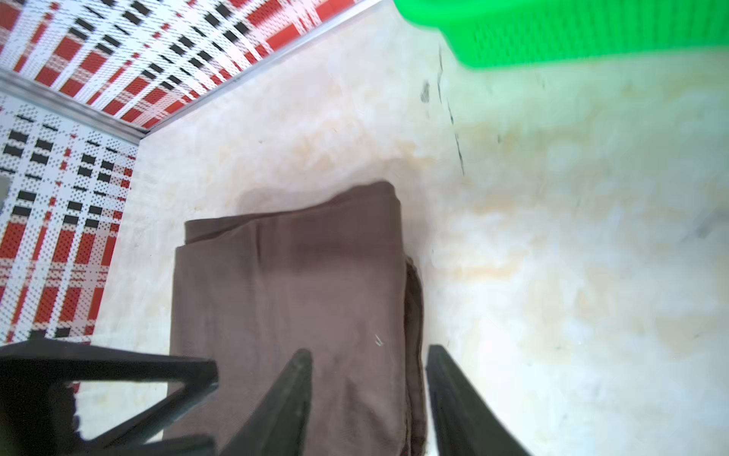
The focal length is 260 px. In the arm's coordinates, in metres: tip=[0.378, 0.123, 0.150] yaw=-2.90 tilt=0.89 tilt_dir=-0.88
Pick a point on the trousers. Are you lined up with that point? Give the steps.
Trousers: pixel (291, 276)
Spot straight below the gripper: (448, 340)
Gap right in the picture ≈ -0.132 m
Gap up in the picture ≈ 0.052 m
Picture right, in the arm's axes = (cos(yaw), sin(yaw)) = (cos(-2.90), sin(-2.90)) = (-0.971, -0.239)
Picture up, in the arm's axes = (-sin(yaw), cos(yaw)) = (0.239, -0.971)
Move = gap right × picture right + gap up × picture up = -0.132 × (-0.971, -0.239) + 0.052 × (0.239, -0.971) = (0.141, -0.019) m
New position = tip + move = (0.378, 0.123) + (0.141, -0.019) = (0.519, 0.104) m
Length of the move = √(0.141² + (-0.019)²) = 0.142 m
Lined up (within 0.02 m)? 0.142 ≥ 0.02, so no
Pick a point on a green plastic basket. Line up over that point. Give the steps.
Green plastic basket: pixel (572, 27)
Spot straight below the gripper: (448, 340)
Gap right in the picture ≈ 0.113 m
Gap up in the picture ≈ 0.192 m
Picture right, in the arm's axes = (cos(yaw), sin(yaw)) = (cos(-2.90), sin(-2.90)) = (-0.971, -0.239)
Picture up, in the arm's axes = (-sin(yaw), cos(yaw)) = (0.239, -0.971)
Move = gap right × picture right + gap up × picture up = 0.113 × (-0.971, -0.239) + 0.192 × (0.239, -0.971) = (-0.064, -0.213) m
New position = tip + move = (0.378, 0.123) + (-0.064, -0.213) = (0.314, -0.090) m
Length of the move = √((-0.064)² + (-0.213)²) = 0.222 m
Lined up before moving (within 0.02 m)? 0.222 ≥ 0.02, so no
